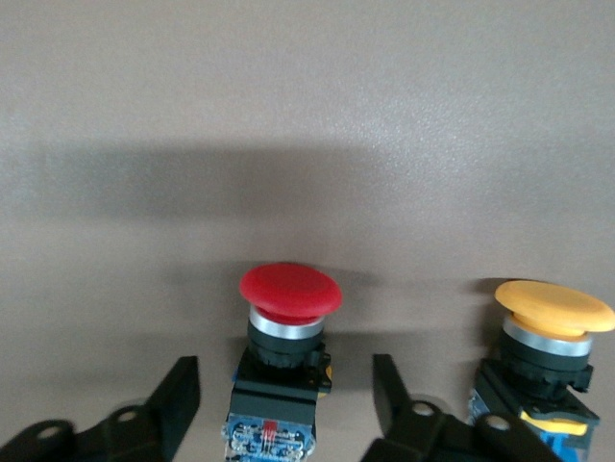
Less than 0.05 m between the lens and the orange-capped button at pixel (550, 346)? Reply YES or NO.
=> NO
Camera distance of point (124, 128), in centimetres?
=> 14.8 cm
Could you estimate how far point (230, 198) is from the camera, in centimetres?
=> 15.3 cm
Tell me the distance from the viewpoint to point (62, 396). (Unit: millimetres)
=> 172 mm
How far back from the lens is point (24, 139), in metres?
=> 0.150 m
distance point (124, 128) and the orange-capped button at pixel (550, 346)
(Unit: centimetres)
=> 18.2 cm
